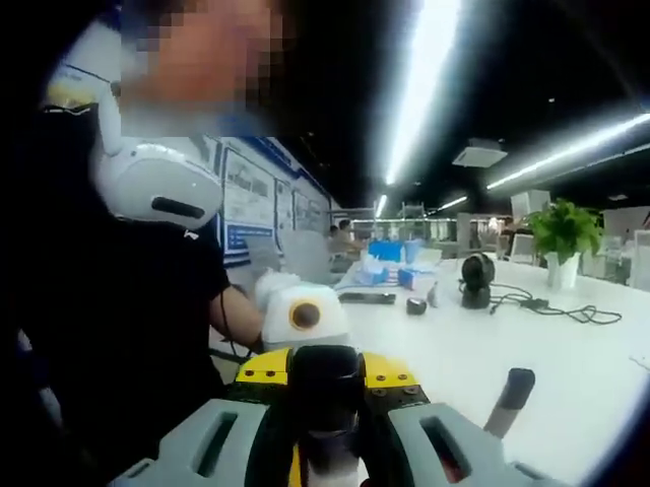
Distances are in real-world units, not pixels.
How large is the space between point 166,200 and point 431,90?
8.883ft

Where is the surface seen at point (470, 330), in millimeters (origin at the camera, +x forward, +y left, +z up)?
(334, -261, -155)

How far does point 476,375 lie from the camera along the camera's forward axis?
19.9cm

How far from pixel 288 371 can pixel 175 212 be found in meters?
0.229

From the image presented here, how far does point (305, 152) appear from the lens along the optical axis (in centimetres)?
369.0

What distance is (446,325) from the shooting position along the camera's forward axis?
376mm

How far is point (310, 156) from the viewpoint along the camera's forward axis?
153.88 inches

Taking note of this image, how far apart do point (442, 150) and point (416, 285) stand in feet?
11.975

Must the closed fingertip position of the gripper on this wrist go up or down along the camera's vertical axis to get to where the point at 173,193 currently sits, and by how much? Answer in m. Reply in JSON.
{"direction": "up", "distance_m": 0.117}

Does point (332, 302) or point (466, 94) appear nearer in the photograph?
point (332, 302)

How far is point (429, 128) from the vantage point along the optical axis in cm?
266.8

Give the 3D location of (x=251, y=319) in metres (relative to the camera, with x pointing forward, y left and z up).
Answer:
(0.323, 0.139, -0.114)

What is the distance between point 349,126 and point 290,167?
45.95 inches

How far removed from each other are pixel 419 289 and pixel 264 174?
95.18 inches

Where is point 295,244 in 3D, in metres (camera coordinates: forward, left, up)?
(1.367, 0.260, 0.039)

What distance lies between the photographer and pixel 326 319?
175 mm

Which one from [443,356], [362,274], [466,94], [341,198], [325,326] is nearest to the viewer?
[325,326]

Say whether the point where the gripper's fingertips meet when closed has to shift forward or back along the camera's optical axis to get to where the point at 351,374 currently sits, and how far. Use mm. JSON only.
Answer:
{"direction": "back", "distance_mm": 49}

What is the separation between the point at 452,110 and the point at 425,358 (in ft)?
10.094

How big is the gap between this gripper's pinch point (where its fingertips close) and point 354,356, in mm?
36

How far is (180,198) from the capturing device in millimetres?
191

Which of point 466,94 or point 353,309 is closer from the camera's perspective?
point 353,309

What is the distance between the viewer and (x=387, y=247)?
1468 mm

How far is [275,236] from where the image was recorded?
2799mm

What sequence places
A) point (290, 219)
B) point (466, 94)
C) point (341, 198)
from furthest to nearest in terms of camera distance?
point (341, 198), point (290, 219), point (466, 94)

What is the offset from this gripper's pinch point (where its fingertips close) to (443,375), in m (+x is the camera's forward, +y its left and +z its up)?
(0.091, -0.129, -0.108)

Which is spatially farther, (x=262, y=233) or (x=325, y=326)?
(x=262, y=233)
